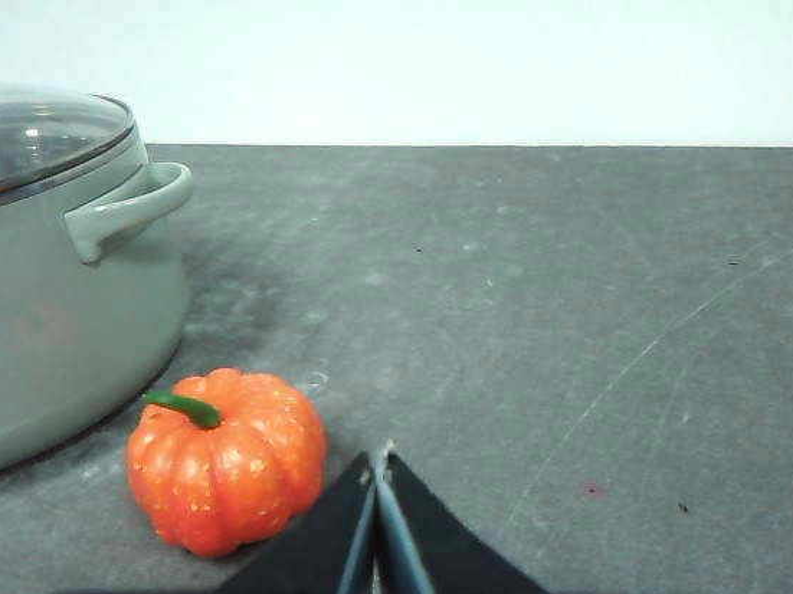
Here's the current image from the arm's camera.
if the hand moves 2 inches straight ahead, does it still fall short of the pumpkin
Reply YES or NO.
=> YES
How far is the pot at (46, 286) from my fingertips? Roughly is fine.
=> 9 inches
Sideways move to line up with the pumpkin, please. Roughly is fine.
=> 2 inches to the left
